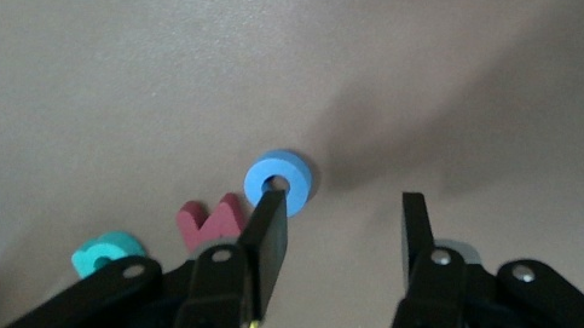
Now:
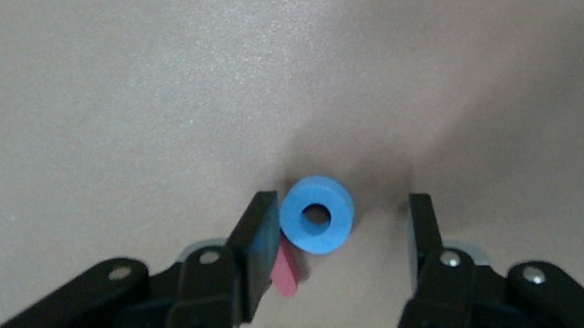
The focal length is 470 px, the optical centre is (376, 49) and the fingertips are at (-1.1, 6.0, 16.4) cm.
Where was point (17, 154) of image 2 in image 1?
out of view
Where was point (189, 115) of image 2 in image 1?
[151, 88]
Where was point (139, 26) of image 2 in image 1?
[106, 5]
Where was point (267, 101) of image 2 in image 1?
[223, 80]
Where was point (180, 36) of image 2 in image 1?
[144, 17]
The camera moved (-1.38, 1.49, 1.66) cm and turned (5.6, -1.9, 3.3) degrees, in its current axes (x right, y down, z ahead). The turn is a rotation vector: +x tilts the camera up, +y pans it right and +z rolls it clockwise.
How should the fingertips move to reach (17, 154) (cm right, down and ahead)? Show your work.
In image 1: out of view, so can't triangulate
Depth ≈ 17.9 cm
Right of the camera ≈ -13.9 cm
Down from the camera ≈ 4.1 cm
Offset = (right, down, depth) - fingertips = (-13.9, 4.1, 17.9) - (-1.1, 6.0, 16.4) = (-12.8, -1.9, 1.5) cm
Between the fingers? no
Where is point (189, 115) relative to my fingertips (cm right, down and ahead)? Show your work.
In image 1: (151, 88)
Lens distortion: small
Without the rotation = (151, 88) rotated by (-5.6, 1.9, -3.3) degrees = (171, 146)
Disparity in y = 146 - 115 = 31 px
Pixels from centre = 146 - 49 = 97 px
Depth = (focal length · move down - pixels from centre · move ahead) / disparity = (470 · 1.49 - 97 · 1.66) / 31 = (700.3 - 161.02) / 31 = 539.28 / 31 = 17.4 cm
Right of the camera = (x - centre x) · depth / focal length = (189 - 376) · 17.4 / 470 = -6.9 cm
Down from the camera = (y - centre y) · depth / focal length = (115 - 49) · 17.4 / 470 = 2.4 cm
Offset = (right, down, depth) - fingertips = (-6.9, 2.4, 17.4) - (-1.1, 6.0, 16.4) = (-5.8, -3.6, 1.0) cm
Between the fingers? no
